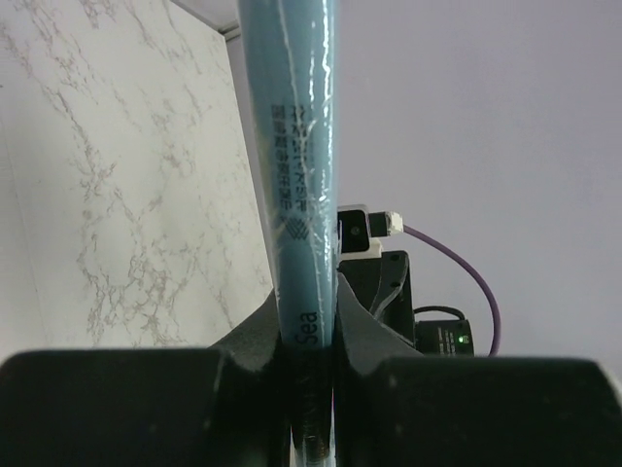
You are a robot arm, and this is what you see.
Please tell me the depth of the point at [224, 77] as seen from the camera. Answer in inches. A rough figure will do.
34 in

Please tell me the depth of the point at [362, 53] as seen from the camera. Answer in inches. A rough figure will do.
32 in

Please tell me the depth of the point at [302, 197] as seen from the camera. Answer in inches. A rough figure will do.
3 in

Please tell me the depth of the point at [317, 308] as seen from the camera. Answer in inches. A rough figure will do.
3 in

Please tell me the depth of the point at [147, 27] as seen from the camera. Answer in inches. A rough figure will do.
26 in

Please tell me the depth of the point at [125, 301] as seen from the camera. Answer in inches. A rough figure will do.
21 in

